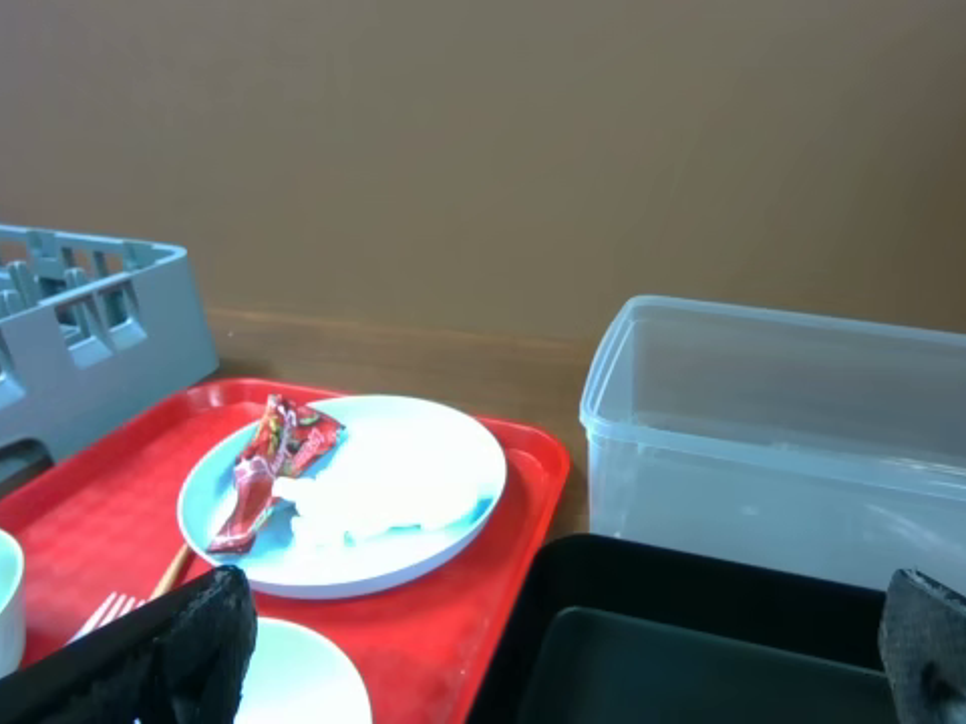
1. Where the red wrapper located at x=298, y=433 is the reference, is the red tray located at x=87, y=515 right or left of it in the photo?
left
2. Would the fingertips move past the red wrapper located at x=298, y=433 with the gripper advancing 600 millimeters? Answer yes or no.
yes
